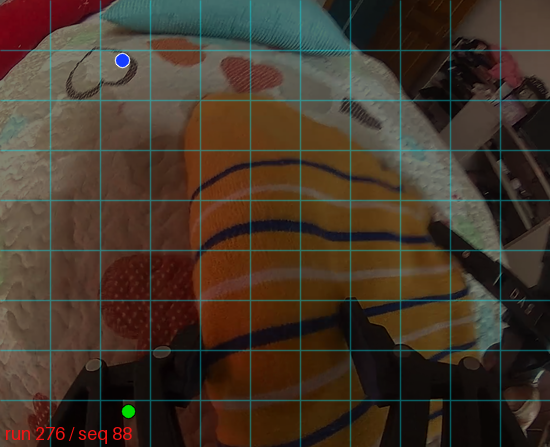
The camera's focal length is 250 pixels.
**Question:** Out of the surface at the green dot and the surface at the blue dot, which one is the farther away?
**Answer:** the surface at the blue dot

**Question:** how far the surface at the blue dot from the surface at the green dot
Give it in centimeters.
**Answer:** 39.2 centimetres

